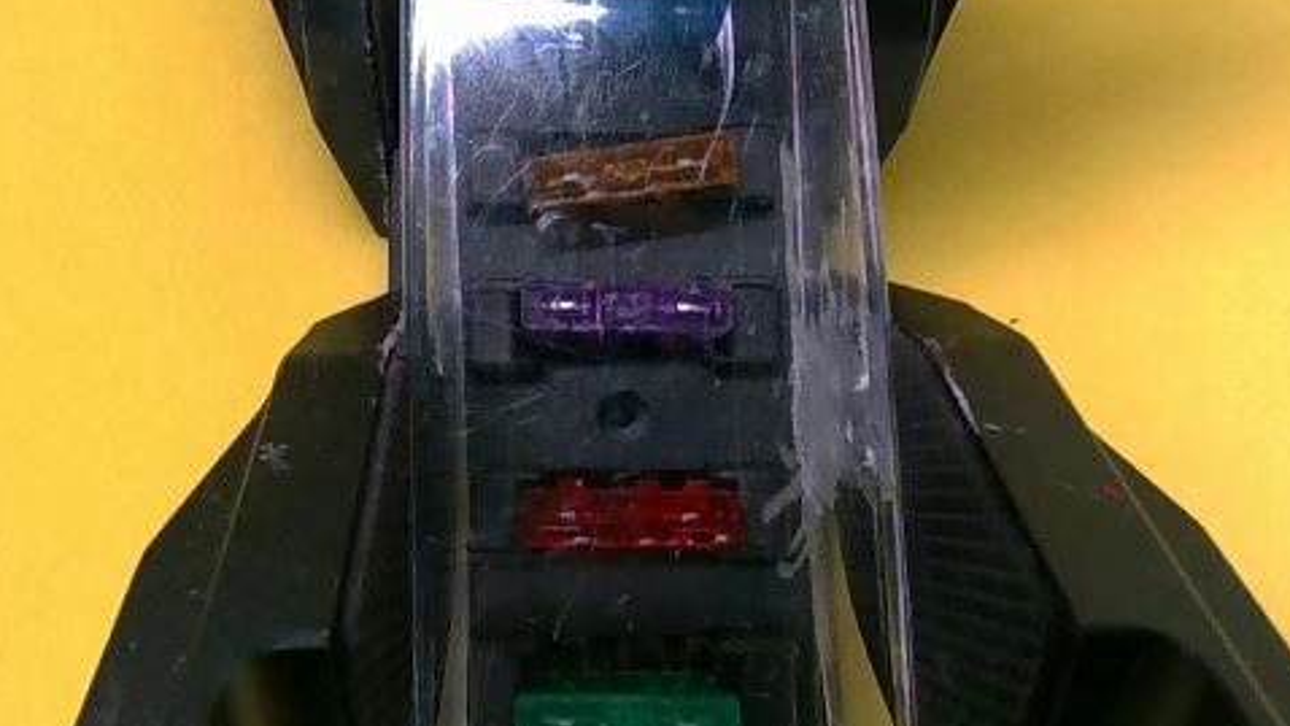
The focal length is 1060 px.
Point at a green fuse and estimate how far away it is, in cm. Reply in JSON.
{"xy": [624, 713], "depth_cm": 8.0}
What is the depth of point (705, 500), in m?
0.085
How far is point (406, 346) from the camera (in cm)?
8.7
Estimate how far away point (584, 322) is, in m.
0.087
